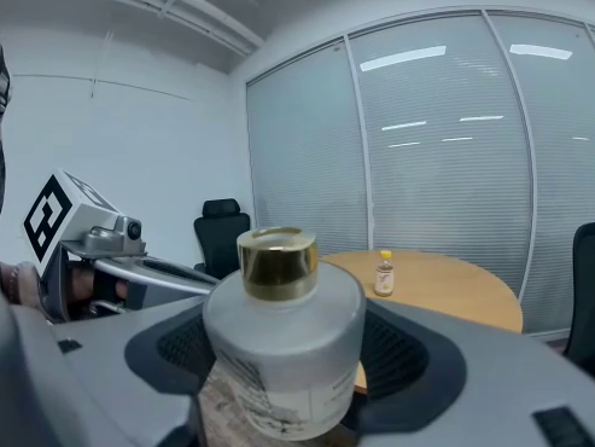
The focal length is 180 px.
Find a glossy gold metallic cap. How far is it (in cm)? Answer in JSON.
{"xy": [278, 260], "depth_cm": 6.2}
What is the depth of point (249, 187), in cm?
176.0
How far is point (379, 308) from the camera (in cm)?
6.7
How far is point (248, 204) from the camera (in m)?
1.785
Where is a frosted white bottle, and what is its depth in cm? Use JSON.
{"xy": [286, 319], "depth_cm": 5.9}
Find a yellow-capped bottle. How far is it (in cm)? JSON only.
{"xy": [385, 271], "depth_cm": 59.2}
